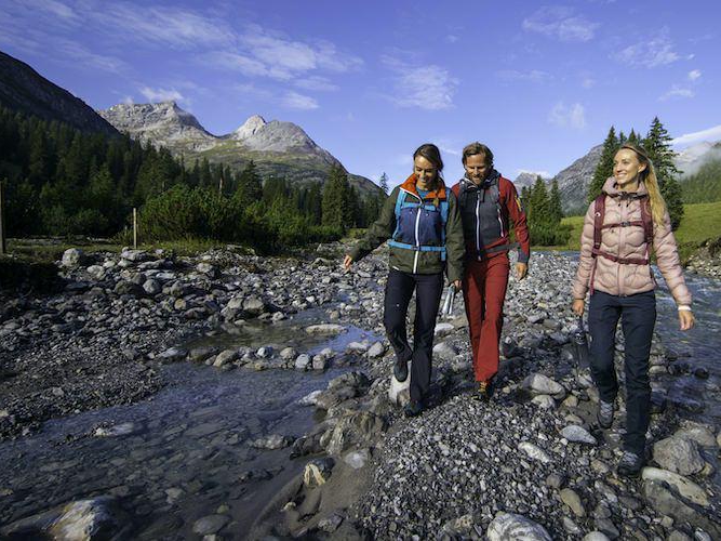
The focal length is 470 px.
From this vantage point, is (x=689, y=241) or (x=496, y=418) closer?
(x=496, y=418)

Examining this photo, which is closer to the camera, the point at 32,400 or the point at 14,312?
the point at 32,400

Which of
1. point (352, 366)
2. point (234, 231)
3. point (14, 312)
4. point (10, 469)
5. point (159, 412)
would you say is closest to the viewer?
point (10, 469)

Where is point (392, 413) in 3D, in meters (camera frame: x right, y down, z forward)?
(0.42, 1.58, 5.21)

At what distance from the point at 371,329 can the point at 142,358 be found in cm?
430

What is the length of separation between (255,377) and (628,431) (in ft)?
18.4

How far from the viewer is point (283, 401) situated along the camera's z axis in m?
6.52

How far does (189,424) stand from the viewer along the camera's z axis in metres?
5.87

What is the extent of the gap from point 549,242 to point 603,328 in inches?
2432

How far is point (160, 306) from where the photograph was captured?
12879mm

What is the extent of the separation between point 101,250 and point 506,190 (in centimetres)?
1879

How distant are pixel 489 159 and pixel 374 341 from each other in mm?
5280

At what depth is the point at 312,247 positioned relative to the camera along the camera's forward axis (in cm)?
4458

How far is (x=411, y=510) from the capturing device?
11.2 ft

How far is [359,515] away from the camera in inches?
138

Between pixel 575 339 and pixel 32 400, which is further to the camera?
pixel 575 339

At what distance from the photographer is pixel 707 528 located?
9.60 ft

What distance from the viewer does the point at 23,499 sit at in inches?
171

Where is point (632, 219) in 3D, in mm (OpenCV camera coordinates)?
(2465, -472, 3743)

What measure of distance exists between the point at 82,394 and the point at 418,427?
15.0 feet

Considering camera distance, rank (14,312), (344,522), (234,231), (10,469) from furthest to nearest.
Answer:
(234,231) > (14,312) > (10,469) > (344,522)

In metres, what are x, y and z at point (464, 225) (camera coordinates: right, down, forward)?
(1.23, -0.52, 5.22)

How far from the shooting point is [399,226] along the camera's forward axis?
17.0ft
